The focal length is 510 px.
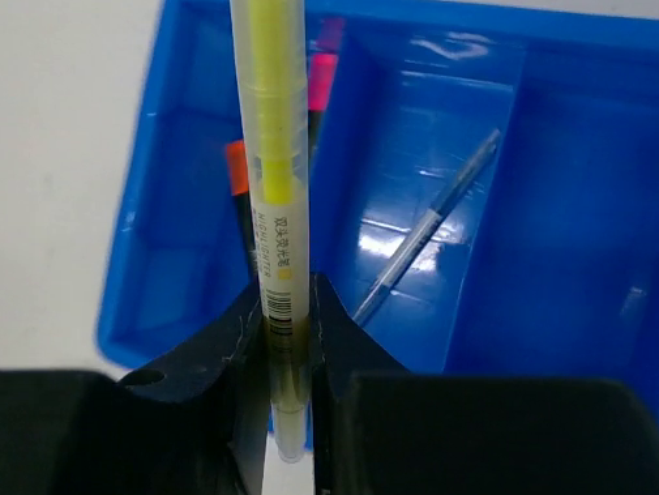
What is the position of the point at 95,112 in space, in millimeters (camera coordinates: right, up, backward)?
(-173, 99, -366)

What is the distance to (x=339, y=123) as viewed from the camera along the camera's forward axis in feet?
0.854

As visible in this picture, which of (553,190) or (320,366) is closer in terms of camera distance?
(320,366)

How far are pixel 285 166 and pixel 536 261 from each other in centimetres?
21.8

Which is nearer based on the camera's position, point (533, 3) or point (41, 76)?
point (533, 3)

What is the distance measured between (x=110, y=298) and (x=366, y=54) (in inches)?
7.23

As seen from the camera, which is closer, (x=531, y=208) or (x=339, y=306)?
(x=339, y=306)

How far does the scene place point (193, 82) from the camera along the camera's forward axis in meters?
0.266

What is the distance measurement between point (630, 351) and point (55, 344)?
0.380 m

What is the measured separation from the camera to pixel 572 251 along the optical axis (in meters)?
0.261

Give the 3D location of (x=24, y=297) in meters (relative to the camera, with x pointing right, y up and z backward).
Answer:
(-0.241, -0.039, -0.396)

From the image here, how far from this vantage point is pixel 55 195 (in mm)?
382

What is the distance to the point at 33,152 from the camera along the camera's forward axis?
1.273ft

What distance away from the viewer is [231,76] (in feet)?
0.958

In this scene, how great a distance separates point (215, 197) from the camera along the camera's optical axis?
0.313 m

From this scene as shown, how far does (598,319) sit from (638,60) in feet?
0.414

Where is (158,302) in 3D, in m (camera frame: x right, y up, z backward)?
(-0.098, -0.031, -0.292)

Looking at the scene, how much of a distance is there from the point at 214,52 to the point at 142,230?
0.104 metres

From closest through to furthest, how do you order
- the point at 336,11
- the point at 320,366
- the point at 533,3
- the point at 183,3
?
1. the point at 320,366
2. the point at 336,11
3. the point at 183,3
4. the point at 533,3

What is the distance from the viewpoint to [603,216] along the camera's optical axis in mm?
256

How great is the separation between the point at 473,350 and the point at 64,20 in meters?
0.374

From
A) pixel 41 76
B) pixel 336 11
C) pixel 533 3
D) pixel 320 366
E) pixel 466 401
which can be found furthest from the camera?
pixel 41 76

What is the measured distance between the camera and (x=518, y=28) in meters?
0.192
